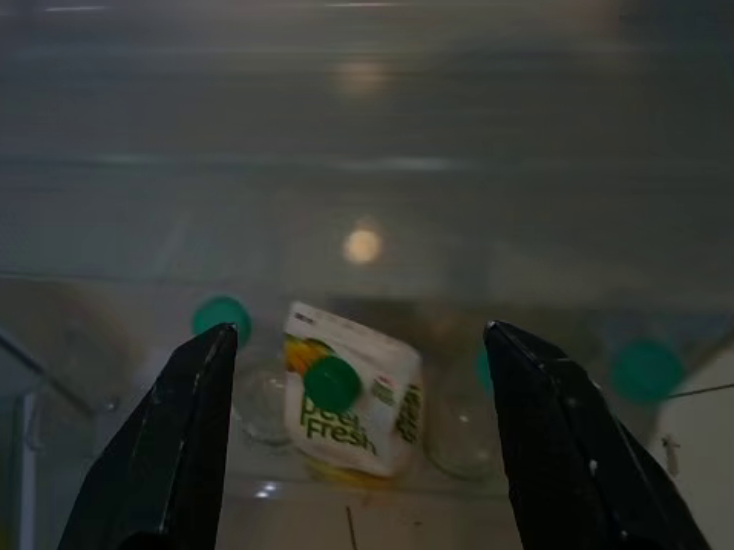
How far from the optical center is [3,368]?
50.5 centimetres

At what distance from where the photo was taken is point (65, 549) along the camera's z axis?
0.064 meters

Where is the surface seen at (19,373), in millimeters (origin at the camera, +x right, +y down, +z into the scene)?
(-298, 84, 515)

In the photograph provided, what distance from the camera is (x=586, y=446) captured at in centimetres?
7.6

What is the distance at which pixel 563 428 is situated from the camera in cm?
8.1

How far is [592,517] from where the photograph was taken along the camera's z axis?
0.072 metres

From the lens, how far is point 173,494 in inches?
2.73

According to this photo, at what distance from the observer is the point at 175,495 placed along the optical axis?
0.070 metres

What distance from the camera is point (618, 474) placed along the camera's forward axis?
74mm

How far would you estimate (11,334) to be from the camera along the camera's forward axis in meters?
0.484
